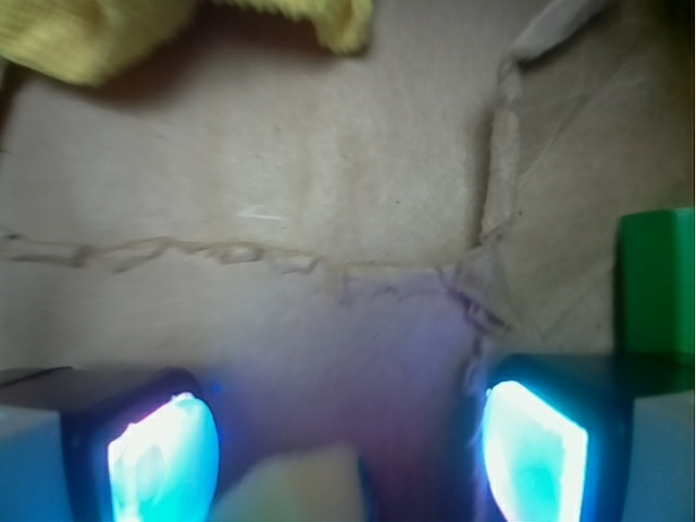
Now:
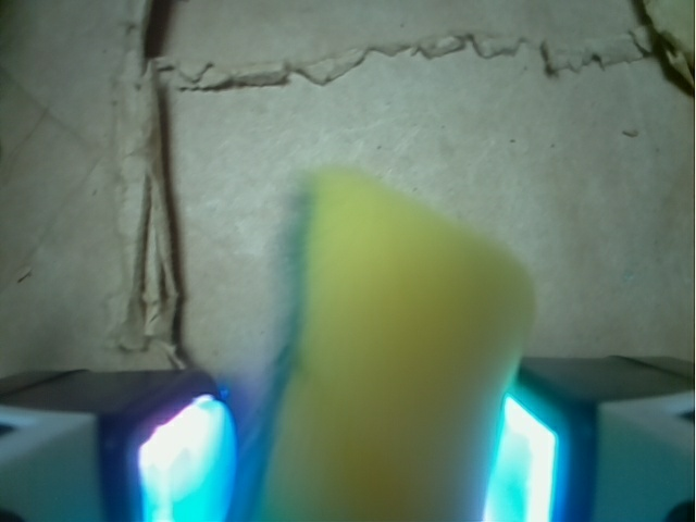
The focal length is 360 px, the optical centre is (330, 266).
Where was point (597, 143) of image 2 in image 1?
[370, 374]
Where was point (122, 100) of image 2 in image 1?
out of view
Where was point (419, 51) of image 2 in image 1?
[212, 256]
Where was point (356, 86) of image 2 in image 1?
[146, 283]
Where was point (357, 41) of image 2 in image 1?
[154, 234]
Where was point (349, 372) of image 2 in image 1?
out of view
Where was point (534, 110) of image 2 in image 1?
[314, 334]
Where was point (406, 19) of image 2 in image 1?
[207, 216]
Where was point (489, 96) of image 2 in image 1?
[273, 314]
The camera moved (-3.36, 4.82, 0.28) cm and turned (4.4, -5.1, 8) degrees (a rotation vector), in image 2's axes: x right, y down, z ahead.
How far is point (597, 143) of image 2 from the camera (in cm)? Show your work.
Same point in image 1: (370, 374)
Lens distortion: too large to triangulate
Estimated depth ≈ 6.4 cm
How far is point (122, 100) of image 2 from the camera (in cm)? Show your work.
Same point in image 1: out of view, so can't triangulate
Estimated depth ≈ 7.0 cm
